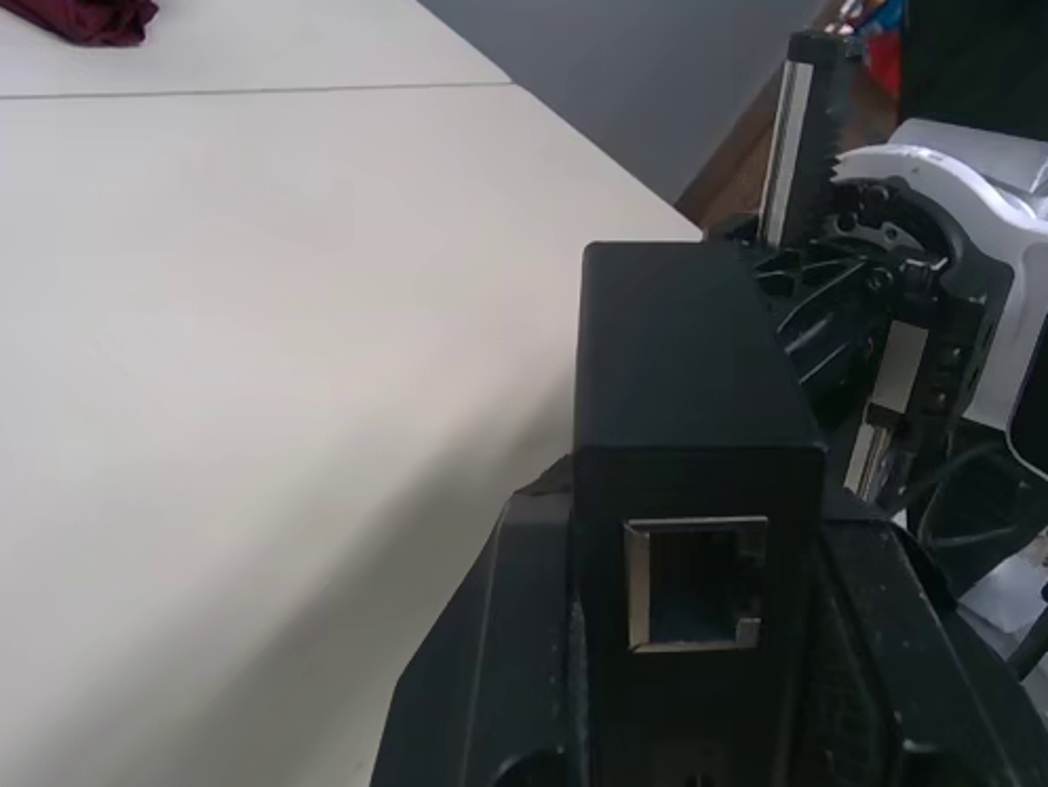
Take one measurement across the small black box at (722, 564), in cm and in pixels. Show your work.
Real span ≈ 1.9 cm
Endpoints: (574, 562), (804, 566)
Apparent span = √((804 − 574)² + (566 − 562)²) = 230 px
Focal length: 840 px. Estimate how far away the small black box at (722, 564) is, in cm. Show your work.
Depth = focal length × real span / apparent span = 840 × 1.9 / 230 = 6.9 cm
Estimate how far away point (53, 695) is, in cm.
15.7
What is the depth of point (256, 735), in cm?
17.4
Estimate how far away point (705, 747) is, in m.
0.08
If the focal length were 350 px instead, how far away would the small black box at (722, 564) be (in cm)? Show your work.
Depth = focal length × real span / apparent span = 350 × 1.9 / 230 = 2.9 cm
